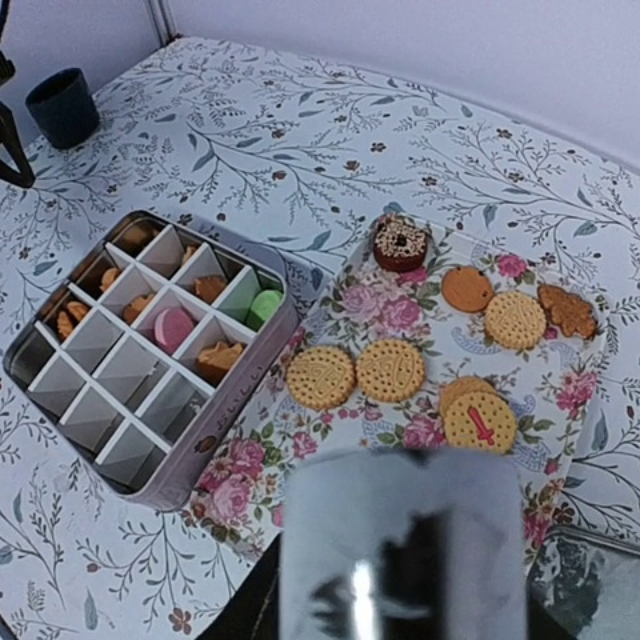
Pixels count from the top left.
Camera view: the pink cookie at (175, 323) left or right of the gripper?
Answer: left
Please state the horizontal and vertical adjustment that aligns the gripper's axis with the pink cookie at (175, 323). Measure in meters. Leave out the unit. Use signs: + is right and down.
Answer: [-0.142, 0.046]
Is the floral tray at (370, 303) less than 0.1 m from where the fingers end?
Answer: no
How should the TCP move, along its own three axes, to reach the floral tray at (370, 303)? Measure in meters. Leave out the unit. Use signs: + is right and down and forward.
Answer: [-0.003, 0.054, 0.263]
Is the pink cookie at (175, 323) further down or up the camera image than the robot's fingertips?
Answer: up
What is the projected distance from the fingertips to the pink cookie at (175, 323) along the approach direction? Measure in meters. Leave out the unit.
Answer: 0.211
